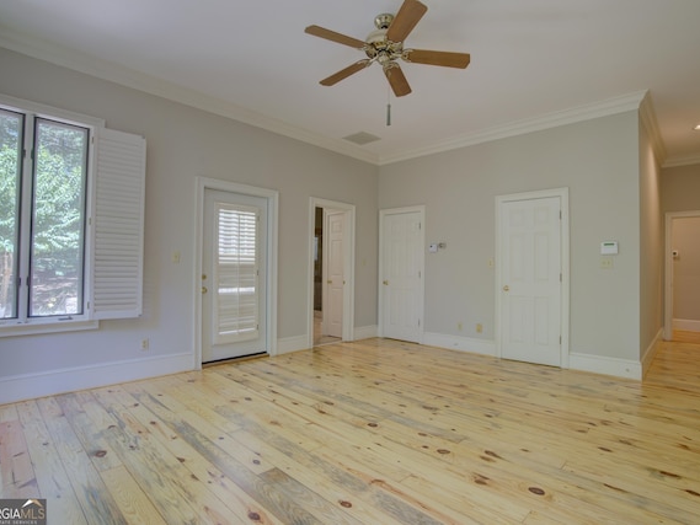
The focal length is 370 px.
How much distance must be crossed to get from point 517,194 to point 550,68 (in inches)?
66.5

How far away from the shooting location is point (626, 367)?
403cm

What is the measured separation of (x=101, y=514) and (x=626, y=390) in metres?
4.34

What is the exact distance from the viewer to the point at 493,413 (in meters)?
3.07

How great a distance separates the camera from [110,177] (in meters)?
3.64

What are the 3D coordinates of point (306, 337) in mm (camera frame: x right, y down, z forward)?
(-623, 1093, 5456)

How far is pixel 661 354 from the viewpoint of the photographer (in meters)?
5.23

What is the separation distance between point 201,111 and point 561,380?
5.05 m

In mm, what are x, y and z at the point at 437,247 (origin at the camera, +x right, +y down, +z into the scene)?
(1350, -226, 5722)

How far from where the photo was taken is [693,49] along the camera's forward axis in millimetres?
3163

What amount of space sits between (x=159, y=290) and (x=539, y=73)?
14.7 ft

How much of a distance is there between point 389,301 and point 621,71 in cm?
428

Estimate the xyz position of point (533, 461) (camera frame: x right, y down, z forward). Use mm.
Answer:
(1148, 1248, 2302)

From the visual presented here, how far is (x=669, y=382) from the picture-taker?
3879 mm

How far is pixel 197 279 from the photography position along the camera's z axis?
14.1 ft

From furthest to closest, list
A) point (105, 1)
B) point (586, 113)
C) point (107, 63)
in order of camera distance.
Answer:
point (586, 113)
point (107, 63)
point (105, 1)

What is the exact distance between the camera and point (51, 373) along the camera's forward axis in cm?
344

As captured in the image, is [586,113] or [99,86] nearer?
[99,86]

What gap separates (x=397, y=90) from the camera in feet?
10.8

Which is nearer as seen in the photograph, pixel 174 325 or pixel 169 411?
pixel 169 411

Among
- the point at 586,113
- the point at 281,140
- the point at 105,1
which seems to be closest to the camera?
the point at 105,1

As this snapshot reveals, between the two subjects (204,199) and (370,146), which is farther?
(370,146)

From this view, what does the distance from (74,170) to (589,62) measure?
492cm
